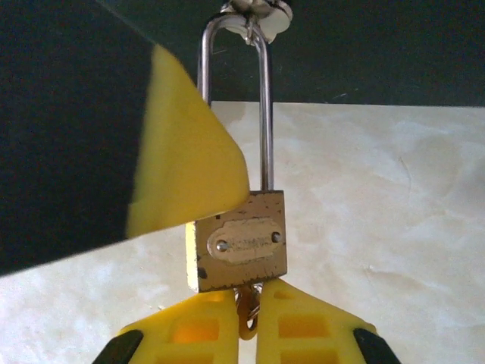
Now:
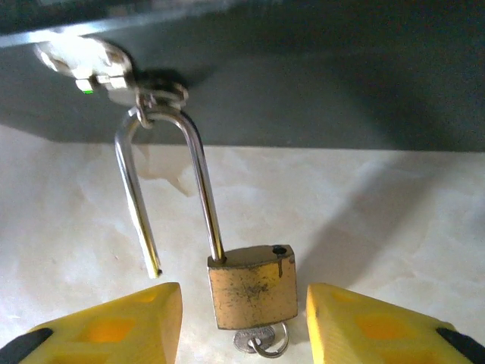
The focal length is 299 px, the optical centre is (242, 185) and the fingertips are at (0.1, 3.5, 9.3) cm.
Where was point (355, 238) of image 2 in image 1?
[390, 182]
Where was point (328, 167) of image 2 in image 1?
[367, 123]
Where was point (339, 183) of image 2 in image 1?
[377, 136]
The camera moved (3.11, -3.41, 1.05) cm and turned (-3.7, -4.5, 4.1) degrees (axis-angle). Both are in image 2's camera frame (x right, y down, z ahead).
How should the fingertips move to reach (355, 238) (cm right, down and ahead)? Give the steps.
Same point in image 1: (390, 182)
Lens distortion: small
Without the rotation = (390, 182) rotated by (3.7, 4.5, -4.1) degrees = (420, 150)
Parallax in y = 150 − 238 = -88 px
Pixels from centre = 150 − 185 = -35 px
Depth = (focal length × move down − pixels from centre × move ahead) ÷ parallax = (299 × (-3.41) − (-35) × 1.05) ÷ (-88) = (-1019.59 − (-36.75)) ÷ (-88) = -982.84 ÷ (-88) = 11.2 cm
Right of the camera = (x − centre x) × depth ÷ focal length = (355 − 242) × 11.2 ÷ 299 = 4.2 cm
Down from the camera = (y − centre y) × depth ÷ focal length = (238 − 185) × 11.2 ÷ 299 = 2.0 cm
From the fingertips = (right, down, depth) − fingertips = (4.2, 2.0, 11.2) − (0.1, 3.5, 9.3) = (4.1, -1.5, 1.9) cm
Would closing now pinch that exact spot? no
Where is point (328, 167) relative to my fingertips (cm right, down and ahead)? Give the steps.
Same point in image 1: (367, 123)
Lens distortion: small
Without the rotation = (367, 123) rotated by (3.7, 4.5, -4.1) degrees = (392, 90)
Parallax in y = 90 − 167 = -77 px
Pixels from centre = 90 − 185 = -95 px
Depth = (focal length × move down − pixels from centre × move ahead) ÷ parallax = (299 × (-3.41) − (-95) × 1.05) ÷ (-77) = (-1019.59 − (-99.75)) ÷ (-77) = -919.84 ÷ (-77) = 11.9 cm
Right of the camera = (x − centre x) × depth ÷ focal length = (328 − 242) × 11.9 ÷ 299 = 3.4 cm
Down from the camera = (y − centre y) × depth ÷ focal length = (167 − 185) × 11.9 ÷ 299 = -0.7 cm
From the fingertips = (right, down, depth) − fingertips = (3.4, -0.7, 11.9) − (0.1, 3.5, 9.3) = (3.3, -4.2, 2.6) cm
Would closing now pinch that exact spot? no
